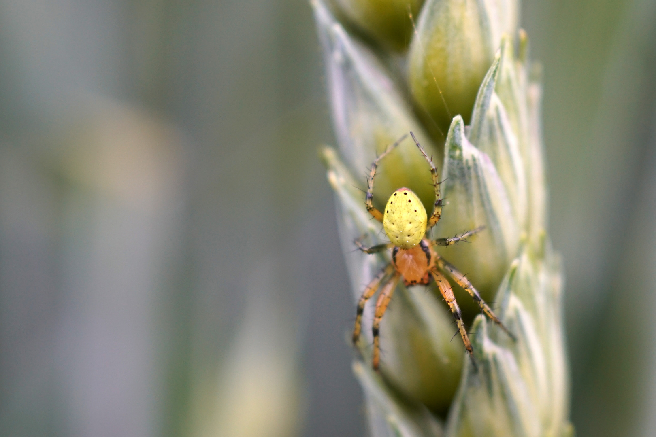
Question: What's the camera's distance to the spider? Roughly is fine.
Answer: 0.05 m.

